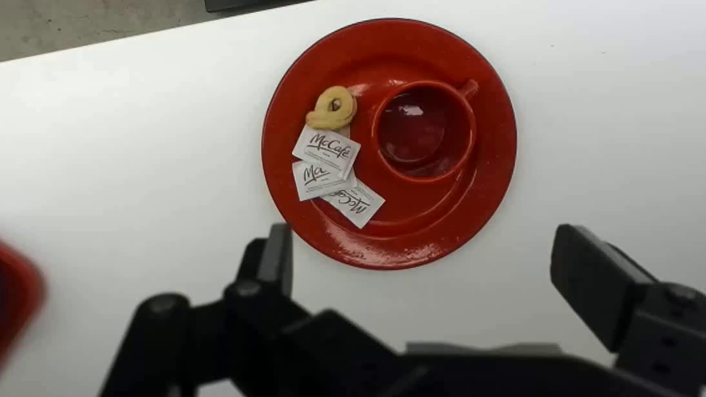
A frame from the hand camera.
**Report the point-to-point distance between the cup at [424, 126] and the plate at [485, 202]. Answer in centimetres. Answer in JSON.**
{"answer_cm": 10.3}

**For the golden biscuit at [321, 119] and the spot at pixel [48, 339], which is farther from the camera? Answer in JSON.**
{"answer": "spot at pixel [48, 339]"}

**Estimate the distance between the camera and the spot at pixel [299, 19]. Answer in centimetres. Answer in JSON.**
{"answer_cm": 48.6}

